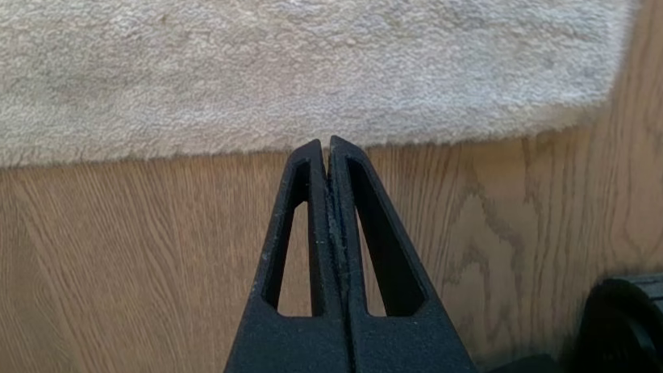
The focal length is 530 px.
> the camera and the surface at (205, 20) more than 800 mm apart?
no
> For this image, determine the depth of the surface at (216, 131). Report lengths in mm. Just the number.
407
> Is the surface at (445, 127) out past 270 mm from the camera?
yes
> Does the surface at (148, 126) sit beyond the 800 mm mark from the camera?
no
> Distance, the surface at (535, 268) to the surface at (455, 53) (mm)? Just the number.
244
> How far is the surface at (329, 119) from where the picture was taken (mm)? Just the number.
412
